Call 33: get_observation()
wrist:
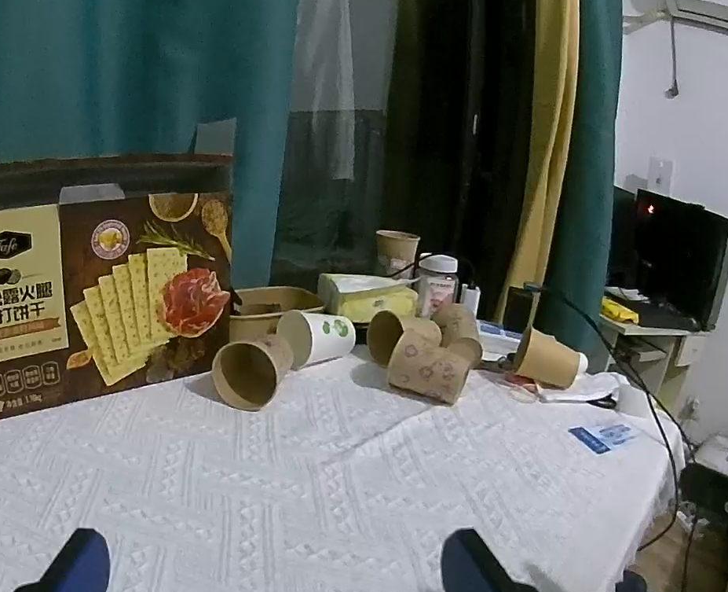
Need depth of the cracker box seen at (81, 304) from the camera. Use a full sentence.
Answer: The camera is separated from the cracker box seen at (81, 304) by 0.422 m.
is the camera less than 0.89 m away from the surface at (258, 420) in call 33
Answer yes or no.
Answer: yes
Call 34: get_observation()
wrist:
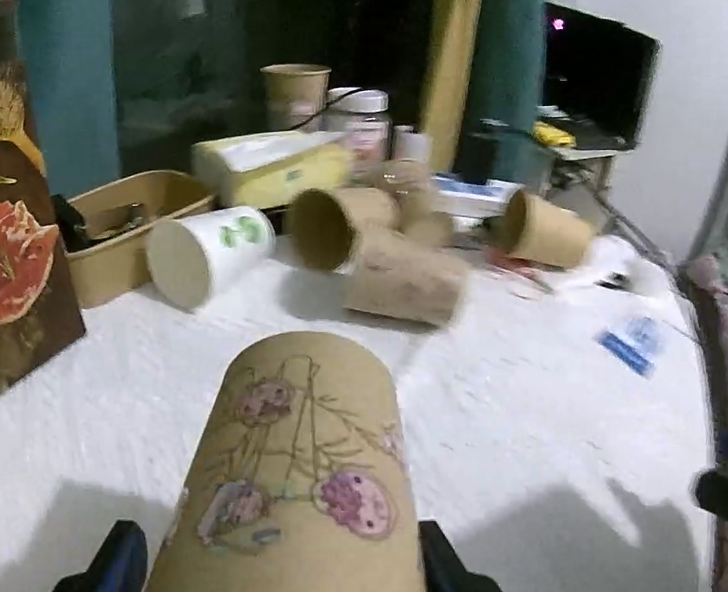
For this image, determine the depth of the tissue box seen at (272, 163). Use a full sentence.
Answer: The photo places the tissue box seen at (272, 163) at a depth of 0.404 m.
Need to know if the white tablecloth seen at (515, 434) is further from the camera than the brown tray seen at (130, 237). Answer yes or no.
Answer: no
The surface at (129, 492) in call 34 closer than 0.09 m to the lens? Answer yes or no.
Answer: no
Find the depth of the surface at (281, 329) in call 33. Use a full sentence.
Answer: In camera coordinates, the surface at (281, 329) in call 33 has a depth of 0.607 m.
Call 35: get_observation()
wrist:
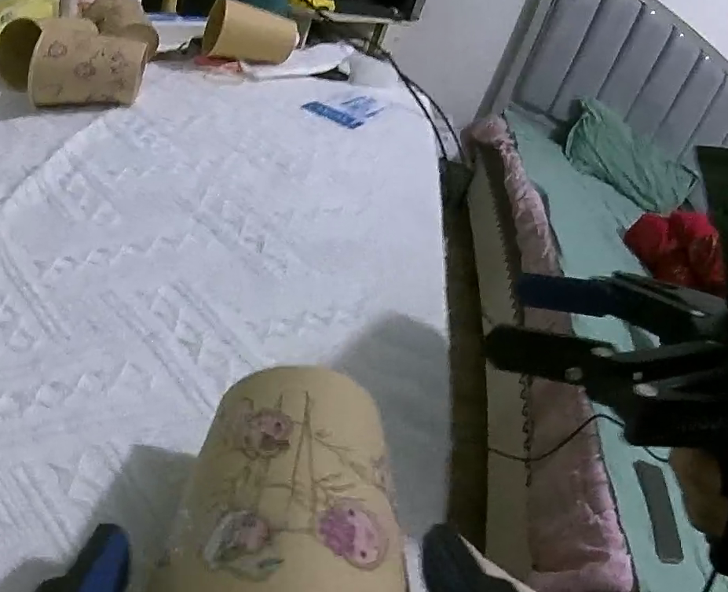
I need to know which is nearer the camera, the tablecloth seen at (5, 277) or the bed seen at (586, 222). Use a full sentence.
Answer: For the tablecloth seen at (5, 277) versus the bed seen at (586, 222), closer to the camera is the tablecloth.
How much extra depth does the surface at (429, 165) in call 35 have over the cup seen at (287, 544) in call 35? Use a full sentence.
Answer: The surface at (429, 165) in call 35 sits deeper in the scene than the cup seen at (287, 544) in call 35, by 0.333 m.
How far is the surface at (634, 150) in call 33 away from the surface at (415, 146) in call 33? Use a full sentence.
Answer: Going straight from the surface at (634, 150) in call 33 to the surface at (415, 146) in call 33 covers 1.243 m.
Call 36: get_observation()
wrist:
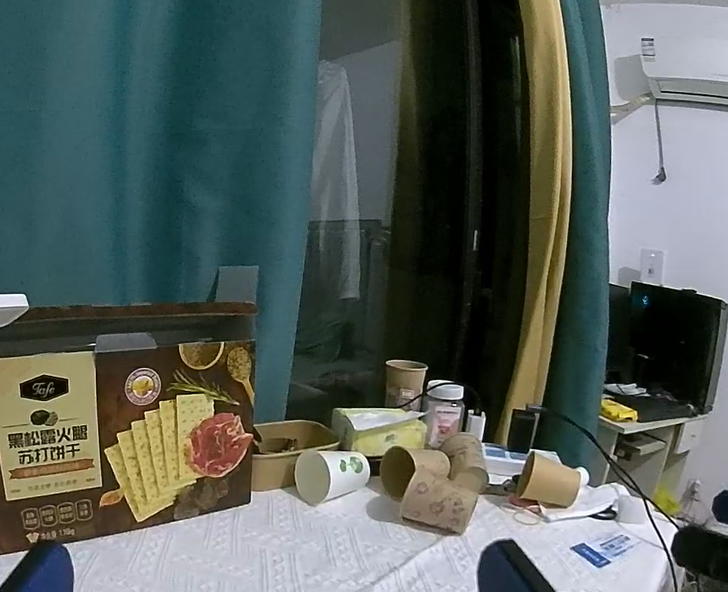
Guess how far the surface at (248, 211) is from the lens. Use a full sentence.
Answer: The distance from the camera to the surface at (248, 211) is 0.632 m.
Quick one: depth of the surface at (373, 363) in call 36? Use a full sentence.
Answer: In camera coordinates, the surface at (373, 363) in call 36 has a depth of 1.499 m.
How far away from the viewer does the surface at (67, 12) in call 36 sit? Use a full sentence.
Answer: Relative to the camera, the surface at (67, 12) in call 36 sits at a depth of 0.436 m.
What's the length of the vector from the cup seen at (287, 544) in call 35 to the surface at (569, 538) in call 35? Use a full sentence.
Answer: A straight line from the cup seen at (287, 544) in call 35 to the surface at (569, 538) in call 35 would be 0.634 m long.
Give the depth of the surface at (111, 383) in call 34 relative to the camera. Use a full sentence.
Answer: The distance from the camera to the surface at (111, 383) in call 34 is 0.284 m.
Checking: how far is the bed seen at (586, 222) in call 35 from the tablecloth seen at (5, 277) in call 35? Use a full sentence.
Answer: Between the bed seen at (586, 222) in call 35 and the tablecloth seen at (5, 277) in call 35, the distance is 1.451 m.
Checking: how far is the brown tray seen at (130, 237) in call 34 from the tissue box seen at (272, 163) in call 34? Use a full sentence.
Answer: Measured point to point, the brown tray seen at (130, 237) in call 34 and the tissue box seen at (272, 163) in call 34 are 0.136 m apart.
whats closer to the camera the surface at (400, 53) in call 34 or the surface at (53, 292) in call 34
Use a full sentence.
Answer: Between the surface at (400, 53) in call 34 and the surface at (53, 292) in call 34, the one more in the foreground is the surface at (53, 292) in call 34.
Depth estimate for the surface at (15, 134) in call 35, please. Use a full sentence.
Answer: From the lens, the surface at (15, 134) in call 35 is about 0.274 m away.
